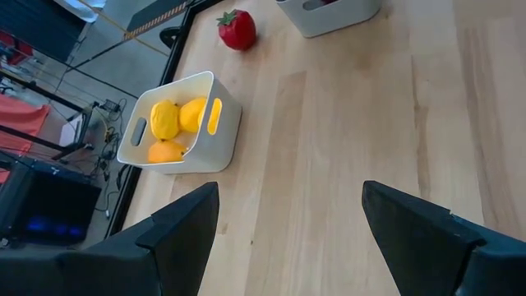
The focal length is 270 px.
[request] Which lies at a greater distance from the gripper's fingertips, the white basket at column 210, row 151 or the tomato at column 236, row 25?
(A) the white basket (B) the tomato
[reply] (B)
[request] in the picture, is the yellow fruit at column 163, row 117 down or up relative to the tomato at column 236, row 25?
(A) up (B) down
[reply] (B)
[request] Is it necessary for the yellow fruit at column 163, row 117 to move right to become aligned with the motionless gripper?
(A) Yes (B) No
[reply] (A)
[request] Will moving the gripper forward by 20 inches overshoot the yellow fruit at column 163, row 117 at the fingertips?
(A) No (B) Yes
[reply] (B)
